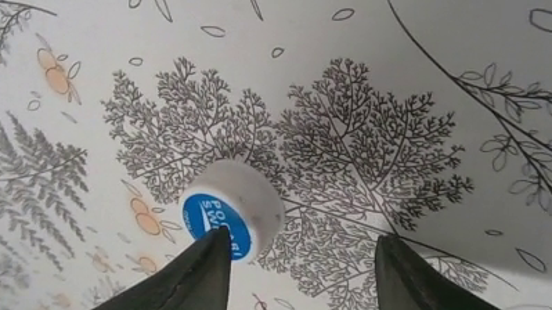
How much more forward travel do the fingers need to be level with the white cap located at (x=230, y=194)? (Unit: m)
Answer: 0.014 m.
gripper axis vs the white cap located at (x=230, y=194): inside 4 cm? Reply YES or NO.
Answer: YES.
